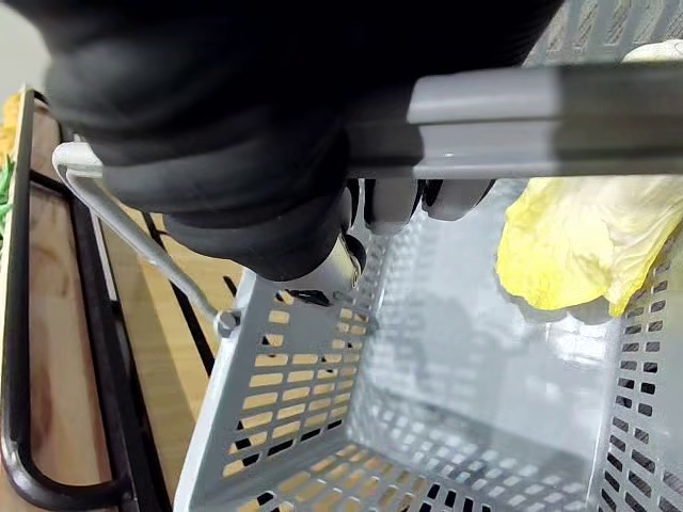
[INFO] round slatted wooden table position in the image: Can't see any round slatted wooden table.
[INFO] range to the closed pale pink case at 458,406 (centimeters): Not in frame.
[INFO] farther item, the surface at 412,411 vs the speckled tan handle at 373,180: Not visible.
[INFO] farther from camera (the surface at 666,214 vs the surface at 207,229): surface at 666,214
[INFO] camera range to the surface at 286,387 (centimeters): 24.1
